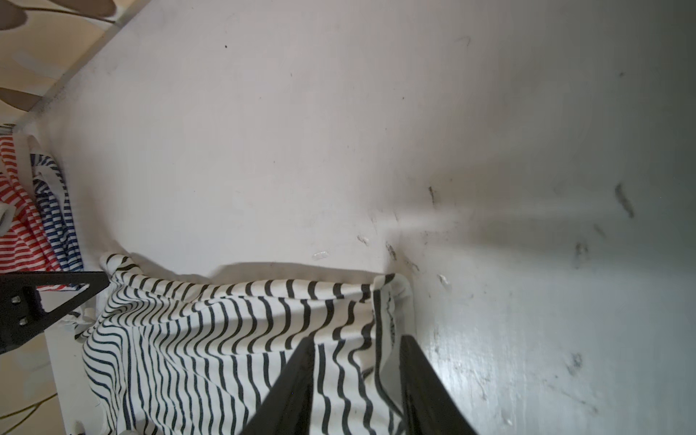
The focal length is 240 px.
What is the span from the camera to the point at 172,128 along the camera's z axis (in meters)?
0.22

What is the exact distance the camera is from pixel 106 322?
1.015ft

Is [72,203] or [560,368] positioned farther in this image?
[72,203]

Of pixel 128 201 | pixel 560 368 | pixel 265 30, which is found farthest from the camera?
pixel 128 201

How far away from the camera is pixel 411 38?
0.398 feet

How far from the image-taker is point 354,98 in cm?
13.8

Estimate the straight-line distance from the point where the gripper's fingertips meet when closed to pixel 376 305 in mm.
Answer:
40

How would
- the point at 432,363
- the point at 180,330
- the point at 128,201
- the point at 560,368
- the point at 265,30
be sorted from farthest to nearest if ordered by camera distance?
the point at 128,201 → the point at 180,330 → the point at 265,30 → the point at 432,363 → the point at 560,368

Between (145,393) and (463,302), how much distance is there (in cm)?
39.9

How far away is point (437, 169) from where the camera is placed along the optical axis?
12.2cm

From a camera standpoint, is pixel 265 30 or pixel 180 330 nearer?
pixel 265 30

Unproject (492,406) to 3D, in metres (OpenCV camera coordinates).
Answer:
(0.069, 0.092, 0.123)

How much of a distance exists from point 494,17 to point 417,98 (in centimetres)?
4.2

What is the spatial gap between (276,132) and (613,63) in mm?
169

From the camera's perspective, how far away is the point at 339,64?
0.459 feet

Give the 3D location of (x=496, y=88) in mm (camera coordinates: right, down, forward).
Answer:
(62, -51, 108)

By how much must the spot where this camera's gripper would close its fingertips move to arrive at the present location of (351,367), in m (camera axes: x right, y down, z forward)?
(-0.002, 0.039, 0.054)

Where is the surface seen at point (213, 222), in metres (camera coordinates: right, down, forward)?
(-0.122, 0.009, 0.208)

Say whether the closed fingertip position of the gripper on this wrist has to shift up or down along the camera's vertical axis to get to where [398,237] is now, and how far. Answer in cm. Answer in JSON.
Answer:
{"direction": "up", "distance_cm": 3.7}

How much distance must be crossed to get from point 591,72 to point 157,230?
13.55 inches

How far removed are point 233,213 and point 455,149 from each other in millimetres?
169

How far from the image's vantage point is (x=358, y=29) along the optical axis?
0.436 feet

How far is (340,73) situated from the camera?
0.14 metres

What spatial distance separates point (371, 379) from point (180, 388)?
24.2 centimetres

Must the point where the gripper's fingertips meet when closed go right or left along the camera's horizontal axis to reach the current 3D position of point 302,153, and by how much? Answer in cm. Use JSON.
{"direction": "left", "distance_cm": 3.4}

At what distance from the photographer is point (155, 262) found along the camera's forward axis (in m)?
0.26

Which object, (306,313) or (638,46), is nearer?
(638,46)
